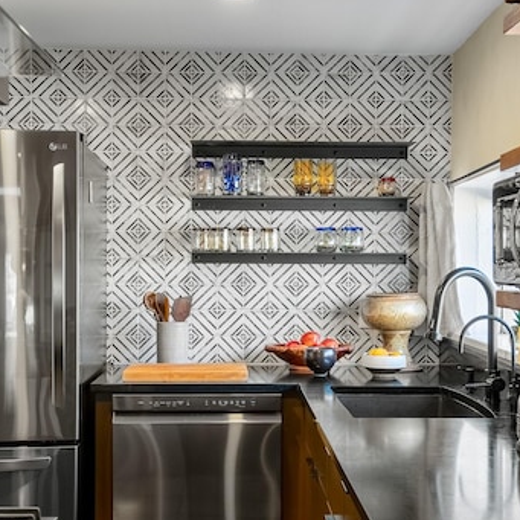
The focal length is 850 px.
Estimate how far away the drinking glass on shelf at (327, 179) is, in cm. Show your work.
Opposite edges: (325, 159), (325, 195)
Actual size ≈ 17.1 cm
Size in pixels = 195 − 159 = 36 px
Depth = focal length × actual size ÷ size in pixels = 850 × 17.1 ÷ 36 = 403.8 cm
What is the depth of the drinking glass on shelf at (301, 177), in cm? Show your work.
Opposite edges: (303, 158), (303, 195)
Actual size ≈ 17.6 cm
Size in pixels = 195 − 158 = 37 px
Depth = focal length × actual size ÷ size in pixels = 850 × 17.6 ÷ 37 = 404.3 cm
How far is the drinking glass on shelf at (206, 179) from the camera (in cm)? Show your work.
Opposite edges: (205, 159), (204, 195)
Actual size ≈ 17.0 cm
Size in pixels = √((205 − 204)² + (195 − 159)²) = 36 px
Depth = focal length × actual size ÷ size in pixels = 850 × 17.0 ÷ 36 = 401.4 cm
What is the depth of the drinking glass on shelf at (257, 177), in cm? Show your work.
Opposite edges: (255, 159), (255, 195)
Actual size ≈ 17.3 cm
Size in pixels = 195 − 159 = 36 px
Depth = focal length × actual size ÷ size in pixels = 850 × 17.3 ÷ 36 = 408.5 cm
